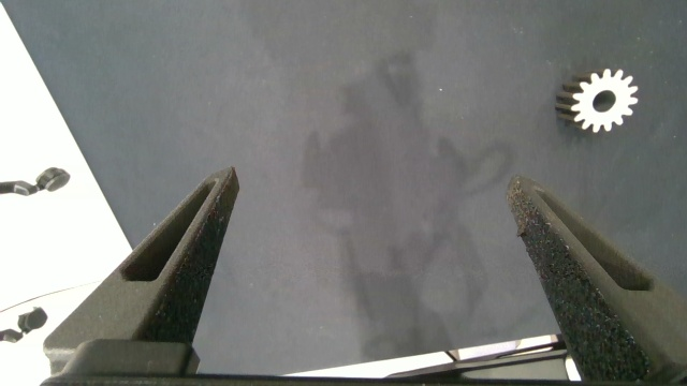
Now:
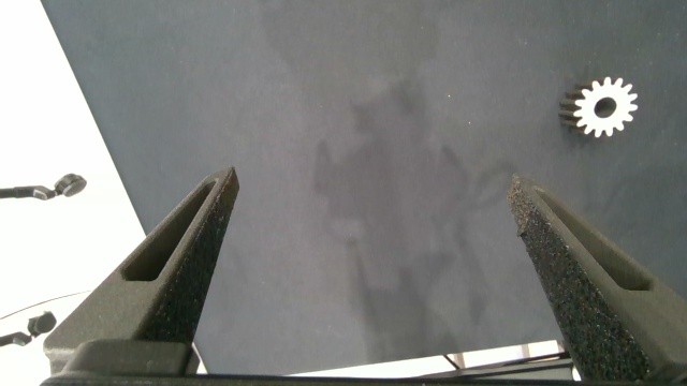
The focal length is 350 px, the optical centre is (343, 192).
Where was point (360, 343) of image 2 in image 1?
[353, 343]
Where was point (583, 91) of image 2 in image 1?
[581, 84]
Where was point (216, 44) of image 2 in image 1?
[191, 37]
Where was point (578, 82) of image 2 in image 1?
[575, 73]
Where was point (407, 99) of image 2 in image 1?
[396, 93]
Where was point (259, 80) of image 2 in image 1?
[239, 76]
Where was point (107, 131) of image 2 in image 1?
[79, 131]
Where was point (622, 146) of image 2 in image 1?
[620, 140]
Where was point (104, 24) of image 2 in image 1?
[67, 15]
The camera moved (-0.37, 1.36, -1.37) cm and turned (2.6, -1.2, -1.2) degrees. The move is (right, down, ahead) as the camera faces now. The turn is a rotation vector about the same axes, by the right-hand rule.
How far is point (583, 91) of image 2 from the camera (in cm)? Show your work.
Match in image 1: (581, 84)
Lens distortion: small
Corrected for the turn = (581, 84) rotated by (-2.6, 1.2, 1.2) degrees = (591, 105)
Parallax in y = 105 - 91 = 14 px
Pixels from centre = 105 - 192 = -87 px
Depth = (focal length * move down - pixels from centre * move ahead) / parallax = (350 * 1.36 - (-87) * (-1.37)) / 14 = (476 - 119.19) / 14 = 356.81 / 14 = 25.5 cm
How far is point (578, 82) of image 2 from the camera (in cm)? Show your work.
Match in image 1: (575, 73)
Lens distortion: small
Corrected for the turn = (575, 73) rotated by (-2.6, 1.2, 1.2) degrees = (585, 94)
Parallax in y = 94 - 82 = 12 px
Pixels from centre = 94 - 192 = -98 px
Depth = (focal length * move down - pixels from centre * move ahead) / parallax = (350 * 1.36 - (-98) * (-1.37)) / 12 = (476 - 134.26) / 12 = 341.74 / 12 = 28.5 cm
